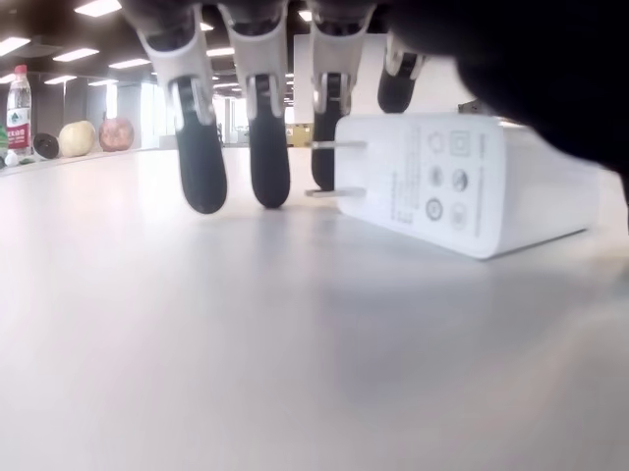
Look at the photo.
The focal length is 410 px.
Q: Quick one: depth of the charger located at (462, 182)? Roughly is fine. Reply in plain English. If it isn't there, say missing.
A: Depth: 3 in.
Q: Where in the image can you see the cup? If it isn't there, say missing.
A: missing
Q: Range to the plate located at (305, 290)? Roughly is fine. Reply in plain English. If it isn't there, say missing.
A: missing
